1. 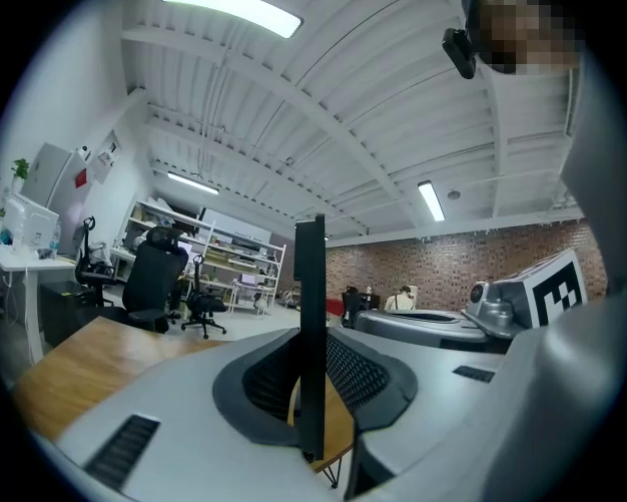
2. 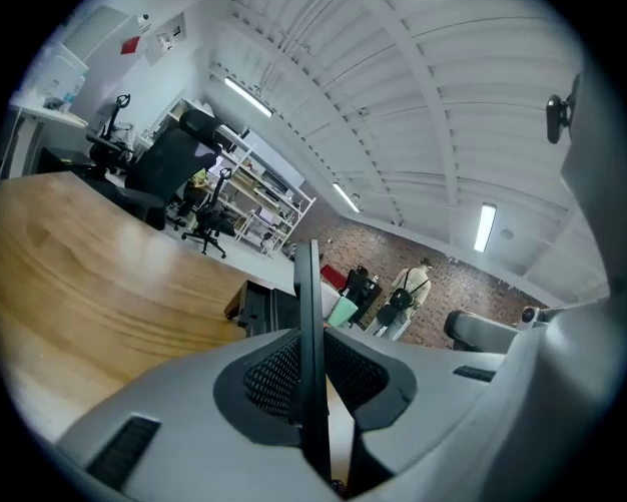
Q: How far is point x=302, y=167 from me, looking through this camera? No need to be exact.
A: 12 ft
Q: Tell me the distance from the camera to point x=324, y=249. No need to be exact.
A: 16 ft
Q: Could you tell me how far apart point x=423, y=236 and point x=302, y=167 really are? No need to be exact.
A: 11 ft
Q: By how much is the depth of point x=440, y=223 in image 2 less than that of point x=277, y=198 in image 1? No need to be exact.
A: 3 ft
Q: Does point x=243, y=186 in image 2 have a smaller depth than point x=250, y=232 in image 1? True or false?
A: true
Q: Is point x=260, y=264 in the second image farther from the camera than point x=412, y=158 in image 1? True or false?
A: true
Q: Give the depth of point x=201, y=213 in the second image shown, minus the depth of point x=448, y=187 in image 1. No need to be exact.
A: -1 ft
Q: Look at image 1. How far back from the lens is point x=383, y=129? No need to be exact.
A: 5 ft
